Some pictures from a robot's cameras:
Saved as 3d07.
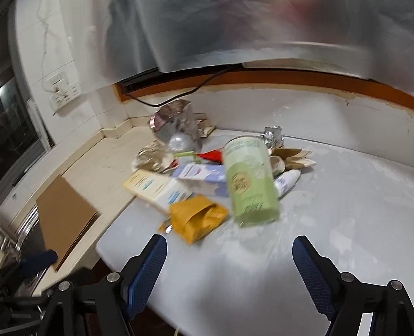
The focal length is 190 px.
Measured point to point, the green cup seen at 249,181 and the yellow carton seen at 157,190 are 6 inches apart.
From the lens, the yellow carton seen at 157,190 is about 12 inches away.
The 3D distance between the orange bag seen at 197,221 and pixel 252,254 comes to 3 inches.
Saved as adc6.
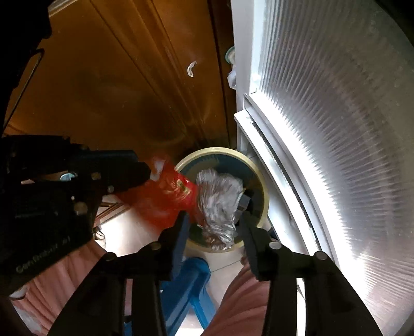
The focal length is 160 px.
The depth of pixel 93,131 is 7 inches.
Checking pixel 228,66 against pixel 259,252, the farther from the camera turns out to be pixel 228,66.
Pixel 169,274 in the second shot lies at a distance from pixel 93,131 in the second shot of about 8 inches.
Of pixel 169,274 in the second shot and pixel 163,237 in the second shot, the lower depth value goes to pixel 169,274 in the second shot.
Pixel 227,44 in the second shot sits 6 inches from the camera.
